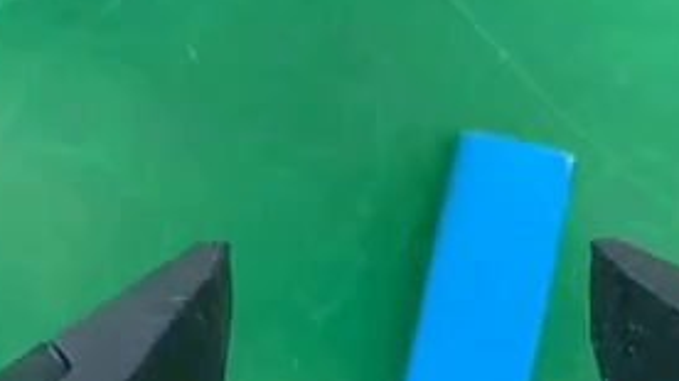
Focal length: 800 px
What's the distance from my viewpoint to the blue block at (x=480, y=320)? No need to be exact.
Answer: Maybe 17 centimetres.
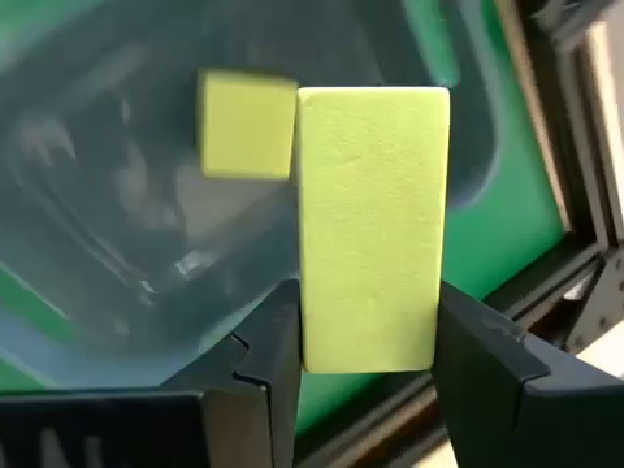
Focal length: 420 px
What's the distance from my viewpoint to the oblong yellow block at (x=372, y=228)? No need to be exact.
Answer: Maybe 8 centimetres.
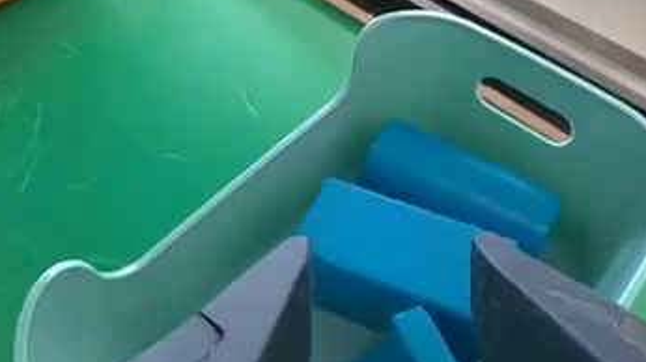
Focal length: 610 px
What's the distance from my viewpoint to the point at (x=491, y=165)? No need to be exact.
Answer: Maybe 19 centimetres.
